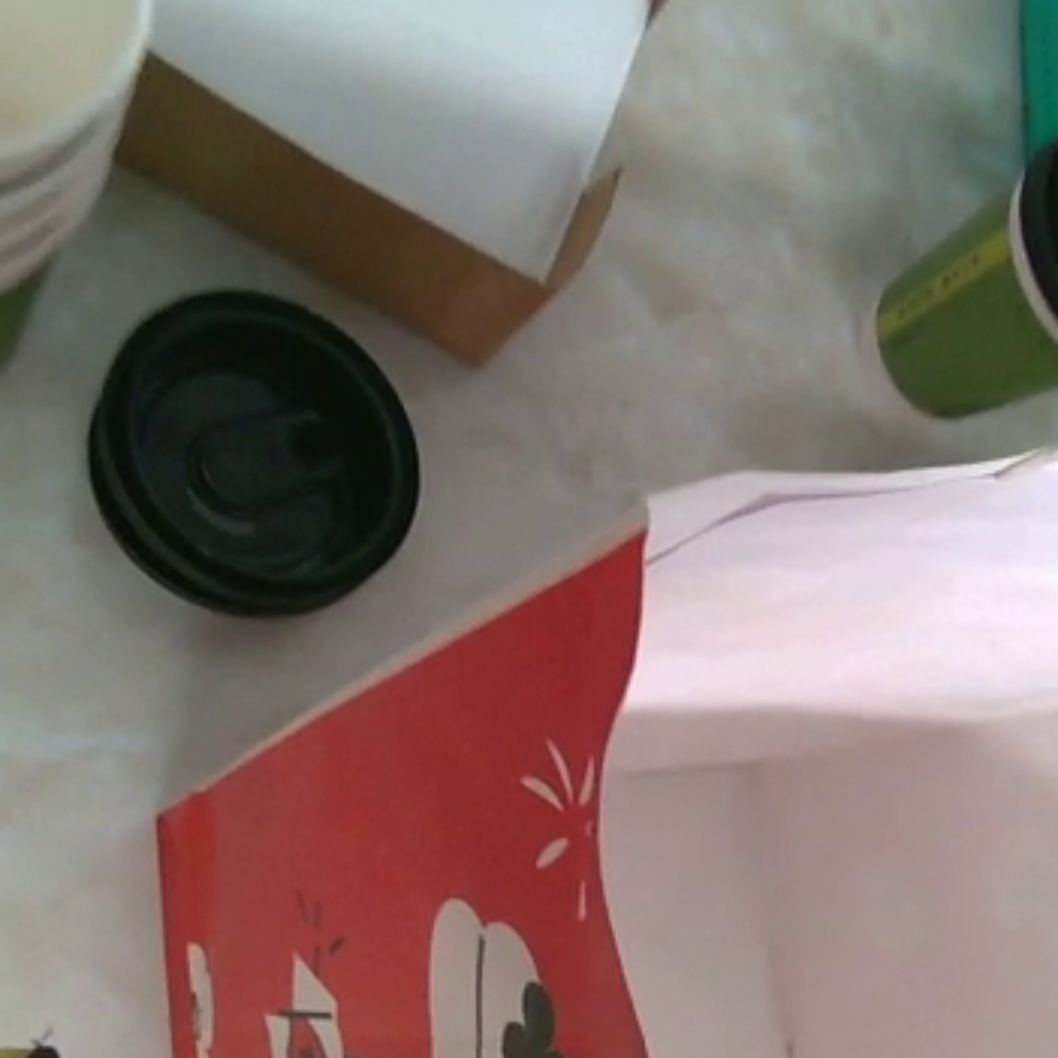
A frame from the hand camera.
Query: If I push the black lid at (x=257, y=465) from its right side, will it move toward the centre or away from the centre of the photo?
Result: away from the centre
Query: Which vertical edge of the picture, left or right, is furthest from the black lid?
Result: right
